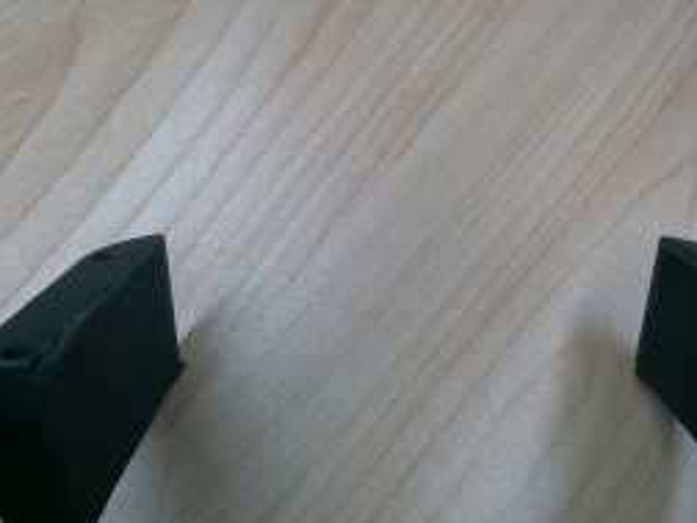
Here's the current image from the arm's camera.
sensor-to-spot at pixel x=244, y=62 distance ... 0.133 meters
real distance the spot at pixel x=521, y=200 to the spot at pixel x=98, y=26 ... 0.103 meters
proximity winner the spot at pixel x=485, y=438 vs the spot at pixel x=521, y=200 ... The spot at pixel x=485, y=438
